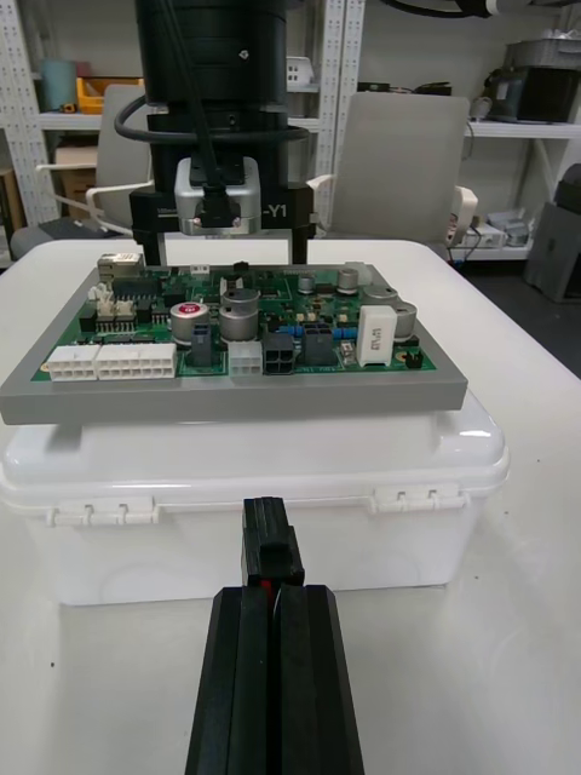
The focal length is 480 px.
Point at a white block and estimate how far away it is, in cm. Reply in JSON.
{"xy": [375, 334], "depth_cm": 19.9}
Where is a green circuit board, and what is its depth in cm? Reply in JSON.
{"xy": [281, 303], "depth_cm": 26.6}
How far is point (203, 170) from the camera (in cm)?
22.2
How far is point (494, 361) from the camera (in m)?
0.537
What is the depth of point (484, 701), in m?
0.235
